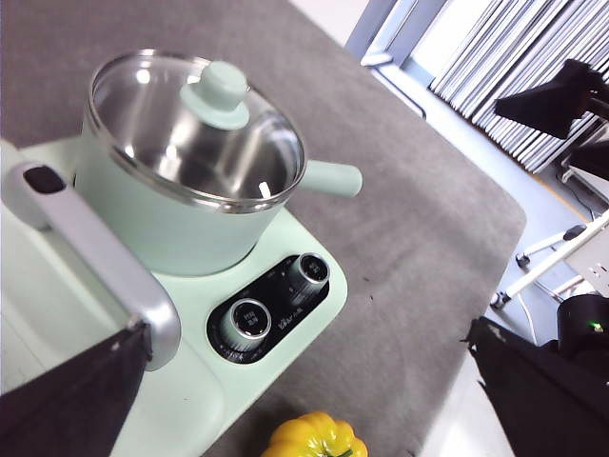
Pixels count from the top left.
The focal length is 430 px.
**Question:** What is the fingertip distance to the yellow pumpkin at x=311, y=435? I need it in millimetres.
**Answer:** 223 millimetres

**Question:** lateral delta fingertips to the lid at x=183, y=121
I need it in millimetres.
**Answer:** left 90 millimetres

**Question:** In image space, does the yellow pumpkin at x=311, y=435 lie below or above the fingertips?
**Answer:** below

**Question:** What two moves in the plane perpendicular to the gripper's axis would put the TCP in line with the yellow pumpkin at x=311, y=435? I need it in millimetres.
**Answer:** left 1 millimetre / down 177 millimetres

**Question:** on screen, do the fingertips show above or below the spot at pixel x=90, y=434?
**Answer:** above

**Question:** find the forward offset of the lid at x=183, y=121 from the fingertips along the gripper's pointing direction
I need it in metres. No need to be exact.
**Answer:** 0.20 metres

